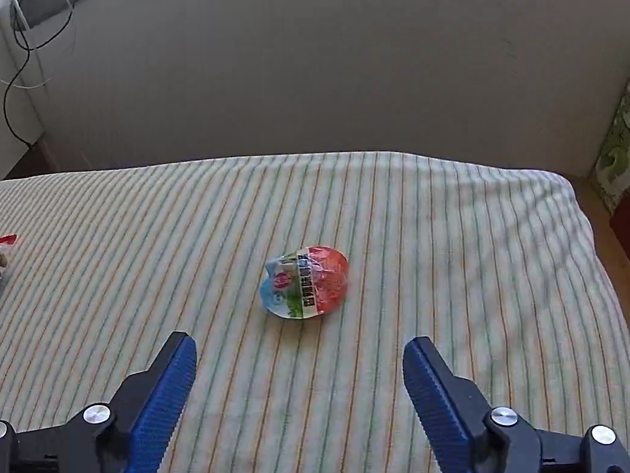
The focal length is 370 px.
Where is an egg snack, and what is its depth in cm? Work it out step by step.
Location: (305, 281)
Edges: (261, 282), (348, 282)
Size in the image = 348 - 261 = 87 px
Actual size ≈ 4.4 cm
Distance from the camera = focal length × actual size / size in the image = 370 × 4.4 / 87 = 18.7 cm
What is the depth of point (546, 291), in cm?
16.7
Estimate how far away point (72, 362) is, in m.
0.18
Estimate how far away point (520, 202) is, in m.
0.21
